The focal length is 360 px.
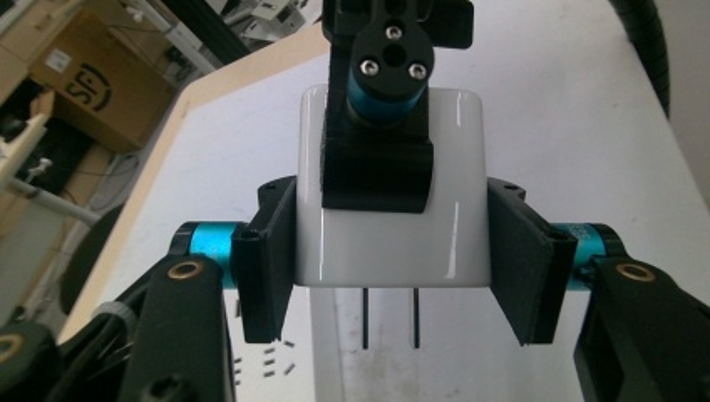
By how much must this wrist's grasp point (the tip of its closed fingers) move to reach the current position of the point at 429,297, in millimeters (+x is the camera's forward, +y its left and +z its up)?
(103, -34, -55)

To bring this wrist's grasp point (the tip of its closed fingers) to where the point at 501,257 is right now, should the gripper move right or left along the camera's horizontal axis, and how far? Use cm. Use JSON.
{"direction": "right", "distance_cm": 2.6}

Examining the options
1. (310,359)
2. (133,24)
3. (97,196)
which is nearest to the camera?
(310,359)

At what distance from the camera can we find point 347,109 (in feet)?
0.28

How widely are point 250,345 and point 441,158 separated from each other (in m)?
0.18

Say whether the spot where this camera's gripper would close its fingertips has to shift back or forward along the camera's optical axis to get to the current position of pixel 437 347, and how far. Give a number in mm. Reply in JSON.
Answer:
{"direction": "forward", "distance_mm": 87}

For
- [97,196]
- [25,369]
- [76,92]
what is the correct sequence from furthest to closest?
1. [97,196]
2. [76,92]
3. [25,369]

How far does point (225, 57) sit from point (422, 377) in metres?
1.41

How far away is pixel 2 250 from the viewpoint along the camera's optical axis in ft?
4.61

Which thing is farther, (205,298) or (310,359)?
(310,359)

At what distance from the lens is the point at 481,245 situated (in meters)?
0.09

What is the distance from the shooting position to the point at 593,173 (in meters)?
0.20

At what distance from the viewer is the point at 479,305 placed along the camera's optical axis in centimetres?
19.9

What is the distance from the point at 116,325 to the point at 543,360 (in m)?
0.18

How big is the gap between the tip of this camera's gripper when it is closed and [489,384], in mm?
124

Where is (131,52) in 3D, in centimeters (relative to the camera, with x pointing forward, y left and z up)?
(238.2, 147.9, 97.9)

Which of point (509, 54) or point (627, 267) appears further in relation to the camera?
point (509, 54)

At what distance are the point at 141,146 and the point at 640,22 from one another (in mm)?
2675

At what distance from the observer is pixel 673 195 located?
0.592ft

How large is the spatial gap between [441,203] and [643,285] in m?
0.04

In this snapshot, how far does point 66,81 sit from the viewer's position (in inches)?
80.29

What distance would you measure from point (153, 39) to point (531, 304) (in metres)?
3.14

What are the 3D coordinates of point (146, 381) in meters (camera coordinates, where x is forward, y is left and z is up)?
(0.046, 0.027, -0.023)

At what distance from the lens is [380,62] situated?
7.5cm

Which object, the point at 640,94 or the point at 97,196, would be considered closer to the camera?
the point at 640,94

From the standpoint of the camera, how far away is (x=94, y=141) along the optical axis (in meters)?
2.38

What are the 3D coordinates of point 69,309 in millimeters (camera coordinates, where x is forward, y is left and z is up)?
(883, 701, -265)
